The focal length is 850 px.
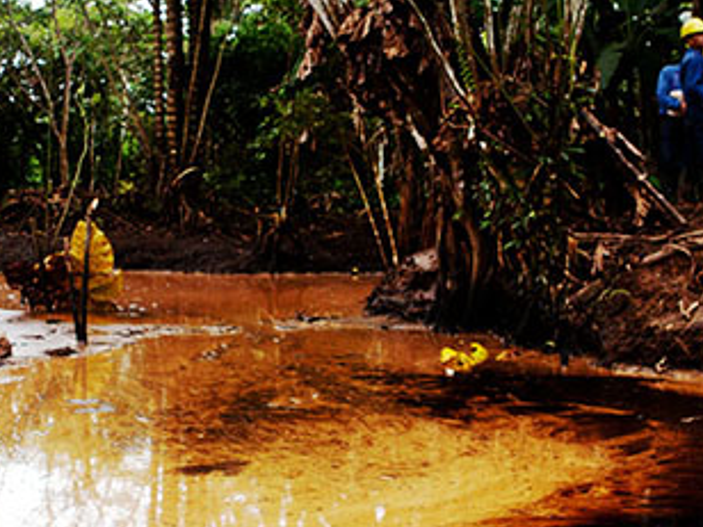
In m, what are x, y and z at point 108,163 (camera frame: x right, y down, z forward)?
(-4.29, -1.77, 14.51)

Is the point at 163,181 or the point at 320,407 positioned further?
the point at 163,181

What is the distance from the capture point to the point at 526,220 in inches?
192

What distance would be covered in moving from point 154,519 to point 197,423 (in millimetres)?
970

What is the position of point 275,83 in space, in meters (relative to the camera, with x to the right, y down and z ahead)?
(-1.17, -2.74, 12.70)

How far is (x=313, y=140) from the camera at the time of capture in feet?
33.7

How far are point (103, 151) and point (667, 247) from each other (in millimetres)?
11549

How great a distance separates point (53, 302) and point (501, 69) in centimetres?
358

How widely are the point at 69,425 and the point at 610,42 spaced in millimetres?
6153

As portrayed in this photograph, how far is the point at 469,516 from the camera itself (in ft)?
7.60

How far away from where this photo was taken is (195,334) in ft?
17.6

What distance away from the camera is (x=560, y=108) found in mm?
4929

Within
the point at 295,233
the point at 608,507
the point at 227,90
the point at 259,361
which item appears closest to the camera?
the point at 608,507

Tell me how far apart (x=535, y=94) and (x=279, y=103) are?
226 inches

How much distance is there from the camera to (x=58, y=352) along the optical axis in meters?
4.40

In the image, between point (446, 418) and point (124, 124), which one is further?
point (124, 124)

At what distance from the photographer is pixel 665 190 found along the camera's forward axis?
785 cm

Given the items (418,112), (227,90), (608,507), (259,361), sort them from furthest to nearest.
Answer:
1. (227,90)
2. (418,112)
3. (259,361)
4. (608,507)

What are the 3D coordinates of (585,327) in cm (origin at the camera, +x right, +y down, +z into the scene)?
(125, 34, 486)

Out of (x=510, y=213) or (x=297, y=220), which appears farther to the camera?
(x=297, y=220)

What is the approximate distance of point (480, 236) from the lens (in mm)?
5285

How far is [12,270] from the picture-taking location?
6.10 metres

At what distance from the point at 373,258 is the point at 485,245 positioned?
217 inches
